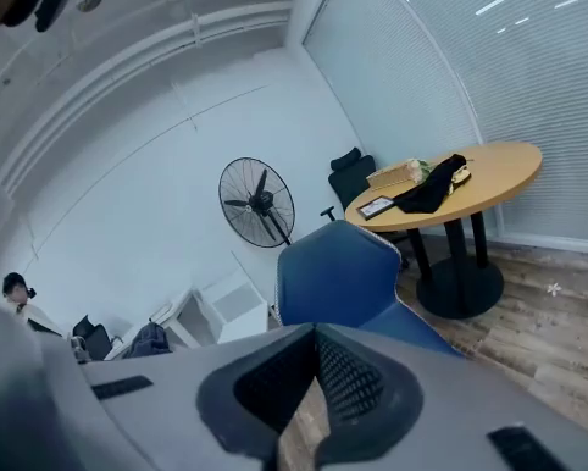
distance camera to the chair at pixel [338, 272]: 0.59 m
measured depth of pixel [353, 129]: 1.71 m
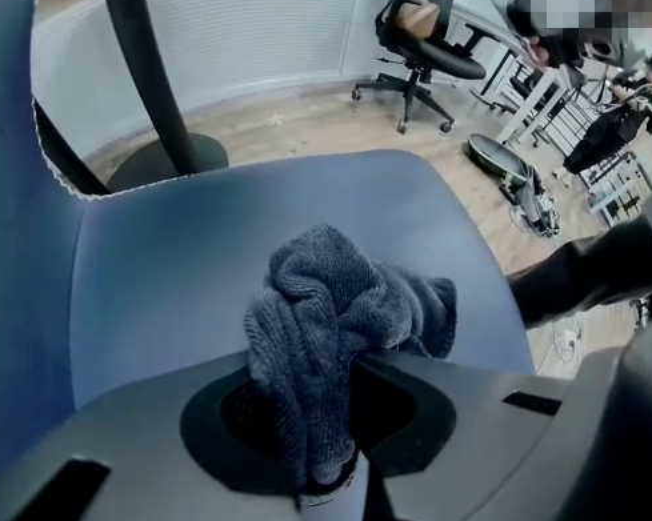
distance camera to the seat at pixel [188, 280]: 0.12 m
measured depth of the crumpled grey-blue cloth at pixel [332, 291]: 0.10 m
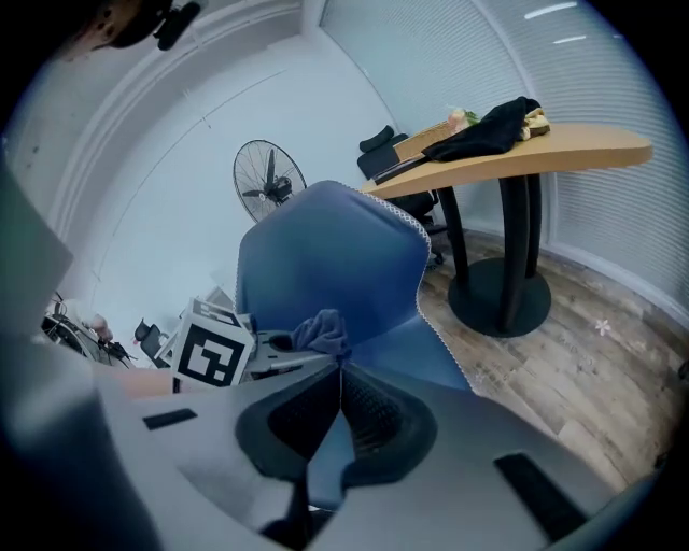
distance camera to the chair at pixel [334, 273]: 0.33 m
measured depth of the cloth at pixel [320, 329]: 0.21 m
